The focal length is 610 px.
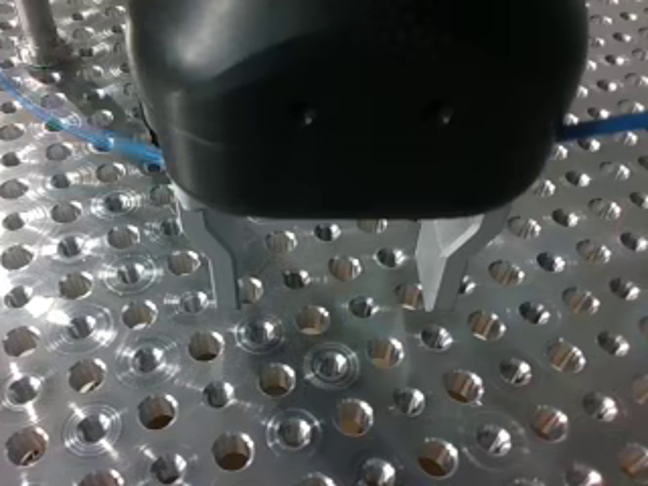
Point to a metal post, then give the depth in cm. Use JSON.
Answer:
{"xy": [41, 31], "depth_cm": 21.6}

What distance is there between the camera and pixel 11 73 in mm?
221

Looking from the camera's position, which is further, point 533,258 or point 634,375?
point 533,258

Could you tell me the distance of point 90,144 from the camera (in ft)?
0.650

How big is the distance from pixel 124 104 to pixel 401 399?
0.141 metres

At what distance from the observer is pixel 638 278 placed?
176 millimetres

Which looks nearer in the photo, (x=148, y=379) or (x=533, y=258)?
(x=148, y=379)

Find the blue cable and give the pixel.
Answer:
[92, 136]

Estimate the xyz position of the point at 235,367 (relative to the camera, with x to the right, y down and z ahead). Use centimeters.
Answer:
(-2.1, 3.0, 14.7)

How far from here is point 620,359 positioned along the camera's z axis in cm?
15.7

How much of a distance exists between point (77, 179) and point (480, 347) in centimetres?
12.8

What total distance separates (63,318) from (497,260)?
11.8 centimetres

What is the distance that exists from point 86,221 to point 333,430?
0.094 metres

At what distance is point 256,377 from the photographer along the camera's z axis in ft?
0.477

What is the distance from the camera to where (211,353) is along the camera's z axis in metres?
0.156

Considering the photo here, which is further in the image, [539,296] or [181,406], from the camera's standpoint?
[539,296]

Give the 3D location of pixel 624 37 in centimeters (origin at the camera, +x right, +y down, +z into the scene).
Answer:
(12.4, -8.5, 26.6)

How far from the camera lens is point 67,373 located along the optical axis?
143 mm

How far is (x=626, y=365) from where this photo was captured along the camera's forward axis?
0.156m
